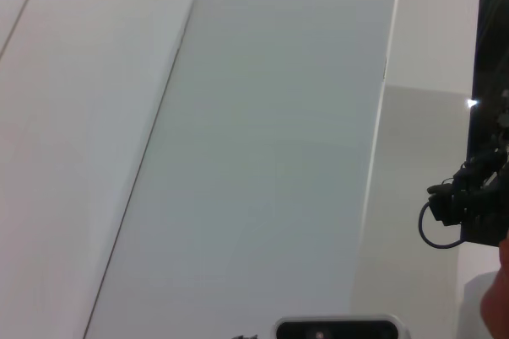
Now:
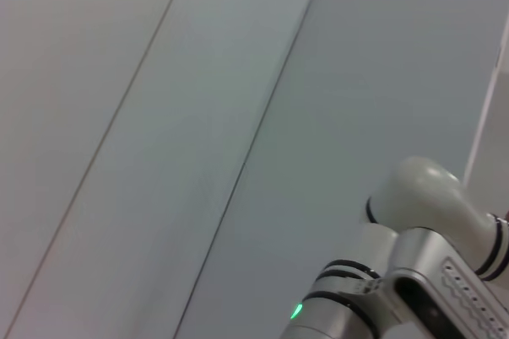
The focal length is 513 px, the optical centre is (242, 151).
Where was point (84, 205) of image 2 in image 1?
out of view
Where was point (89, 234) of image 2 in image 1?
out of view
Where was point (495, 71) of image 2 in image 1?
[383, 82]
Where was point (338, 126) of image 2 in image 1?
[232, 149]
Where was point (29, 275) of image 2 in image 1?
out of view
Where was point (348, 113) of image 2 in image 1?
[241, 134]
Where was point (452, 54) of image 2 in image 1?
[340, 67]
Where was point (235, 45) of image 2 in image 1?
[109, 63]
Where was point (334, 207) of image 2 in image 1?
[236, 240]
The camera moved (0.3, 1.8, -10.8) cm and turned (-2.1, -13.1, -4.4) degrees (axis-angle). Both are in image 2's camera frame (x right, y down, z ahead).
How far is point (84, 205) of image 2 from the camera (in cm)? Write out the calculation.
Same point in image 1: out of view, so can't triangulate
Depth by eye ≈ 66.0 cm
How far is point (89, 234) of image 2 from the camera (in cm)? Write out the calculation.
Same point in image 1: out of view, so can't triangulate
Depth by eye ≈ 68.0 cm
